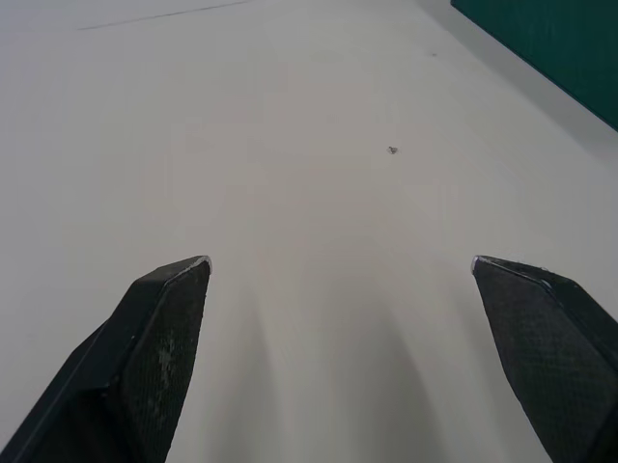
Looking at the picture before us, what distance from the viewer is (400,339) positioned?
12.6cm

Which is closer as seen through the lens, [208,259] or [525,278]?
[525,278]

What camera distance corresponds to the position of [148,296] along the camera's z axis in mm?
69

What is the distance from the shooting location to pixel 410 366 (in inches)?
4.75

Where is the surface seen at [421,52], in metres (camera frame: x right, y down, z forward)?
(0.072, -0.112, 0.240)

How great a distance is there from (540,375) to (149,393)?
0.07 meters

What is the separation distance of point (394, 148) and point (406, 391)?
11.4cm

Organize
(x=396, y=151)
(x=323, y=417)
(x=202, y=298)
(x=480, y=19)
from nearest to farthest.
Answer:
1. (x=202, y=298)
2. (x=323, y=417)
3. (x=396, y=151)
4. (x=480, y=19)

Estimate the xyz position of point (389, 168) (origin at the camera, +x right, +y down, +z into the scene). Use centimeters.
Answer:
(3.8, -2.9, 17.8)

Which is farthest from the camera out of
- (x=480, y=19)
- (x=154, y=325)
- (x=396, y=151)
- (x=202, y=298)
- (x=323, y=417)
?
(x=480, y=19)

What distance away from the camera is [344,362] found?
12.4 cm

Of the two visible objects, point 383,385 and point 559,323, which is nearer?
point 559,323

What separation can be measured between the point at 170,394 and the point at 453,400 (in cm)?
8.2

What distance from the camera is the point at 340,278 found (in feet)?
0.47

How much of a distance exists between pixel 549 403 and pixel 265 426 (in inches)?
2.97

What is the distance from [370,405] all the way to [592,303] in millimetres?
71

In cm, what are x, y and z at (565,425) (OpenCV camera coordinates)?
(4.4, 3.4, 6.5)

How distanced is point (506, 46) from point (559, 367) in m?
0.24

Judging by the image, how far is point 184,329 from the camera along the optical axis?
0.262 ft

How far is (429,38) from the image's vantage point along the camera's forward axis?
9.84 inches

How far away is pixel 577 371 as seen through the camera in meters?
0.06

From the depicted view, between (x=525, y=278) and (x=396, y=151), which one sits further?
(x=396, y=151)

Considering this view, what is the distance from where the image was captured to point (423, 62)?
0.23 metres
